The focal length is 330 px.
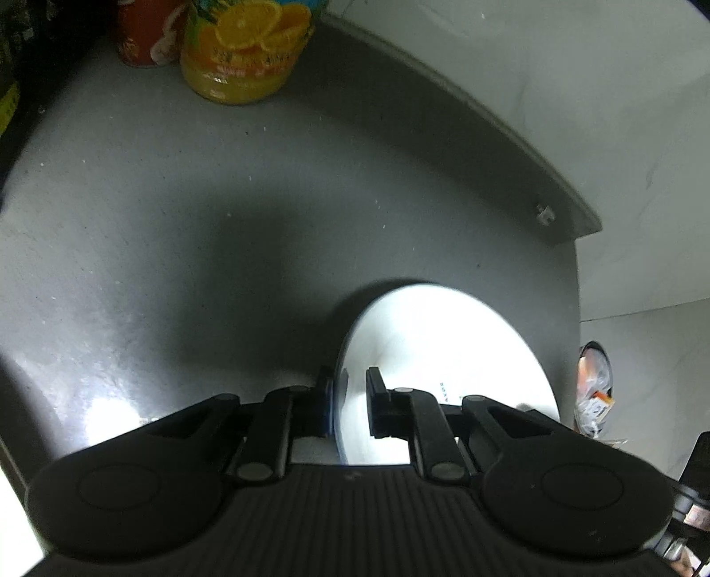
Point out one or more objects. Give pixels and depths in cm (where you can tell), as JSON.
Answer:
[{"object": "dark grey countertop", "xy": [186, 231], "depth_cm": 16.4}, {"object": "pale wall", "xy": [554, 66], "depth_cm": 17.9}, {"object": "red can", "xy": [144, 35]}]

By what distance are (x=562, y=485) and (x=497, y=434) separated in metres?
0.025

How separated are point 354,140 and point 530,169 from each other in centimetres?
19.7

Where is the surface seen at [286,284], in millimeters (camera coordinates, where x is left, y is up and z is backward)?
(37, 7, -187)

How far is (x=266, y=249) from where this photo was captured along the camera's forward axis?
185 millimetres

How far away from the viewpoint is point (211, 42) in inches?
5.09

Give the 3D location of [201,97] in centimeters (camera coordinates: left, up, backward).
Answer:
(10.2, 13.5, -17.7)

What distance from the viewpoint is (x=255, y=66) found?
15.4 centimetres

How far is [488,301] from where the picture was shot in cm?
26.8

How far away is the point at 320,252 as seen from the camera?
201 mm

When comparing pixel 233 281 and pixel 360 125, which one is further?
pixel 360 125

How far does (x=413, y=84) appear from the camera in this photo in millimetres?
227

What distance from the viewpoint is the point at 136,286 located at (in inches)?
5.78

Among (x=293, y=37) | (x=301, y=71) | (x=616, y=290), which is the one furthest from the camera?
(x=616, y=290)

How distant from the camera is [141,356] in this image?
0.468 feet

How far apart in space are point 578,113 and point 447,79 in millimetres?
129

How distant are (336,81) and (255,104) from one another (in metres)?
0.079
